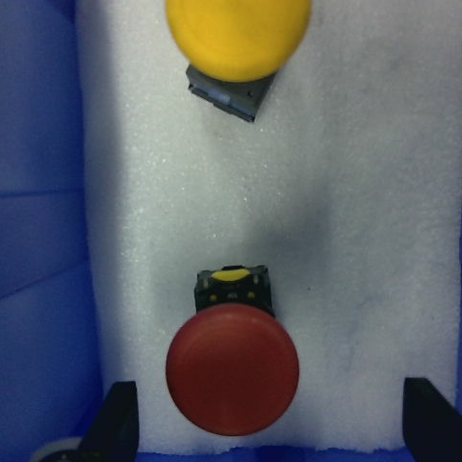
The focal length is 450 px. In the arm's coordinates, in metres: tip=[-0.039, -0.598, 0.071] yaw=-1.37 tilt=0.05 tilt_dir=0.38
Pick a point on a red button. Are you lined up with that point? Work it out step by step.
Red button: pixel (233, 360)
Where the gripper would land: (267, 392)
Gap right in the picture ≈ -0.011 m
Gap up in the picture ≈ 0.024 m
Picture right, in the arm's axes = (cos(yaw), sin(yaw)) = (cos(-1.37), sin(-1.37)) = (0.199, -0.980)
Picture up, in the arm's axes = (-sin(yaw), cos(yaw)) = (0.980, 0.199)
Move = gap right × picture right + gap up × picture up = -0.011 × (0.199, -0.980) + 0.024 × (0.980, 0.199) = (0.021, 0.016) m
Goal = tip + move = (-0.039, -0.598) + (0.021, 0.016) = (-0.018, -0.582) m
Distance to move = √(0.021² + 0.016²) = 0.026 m
Lined up (within 0.02 m)? 0.026 ≥ 0.02, so no
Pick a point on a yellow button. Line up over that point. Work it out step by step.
Yellow button: pixel (237, 40)
Where the gripper would land: (267, 392)
Gap right in the picture ≈ -0.009 m
Gap up in the picture ≈ 0.110 m
Picture right, in the arm's axes = (cos(yaw), sin(yaw)) = (cos(-1.37), sin(-1.37)) = (0.199, -0.980)
Picture up, in the arm's axes = (-sin(yaw), cos(yaw)) = (0.980, 0.199)
Move = gap right × picture right + gap up × picture up = -0.009 × (0.199, -0.980) + 0.110 × (0.980, 0.199) = (0.106, 0.031) m
Goal = tip + move = (-0.039, -0.598) + (0.106, 0.031) = (0.067, -0.567) m
Distance to move = √(0.106² + 0.031²) = 0.110 m
Lined up before moving (within 0.02 m)? 0.110 ≥ 0.02, so no
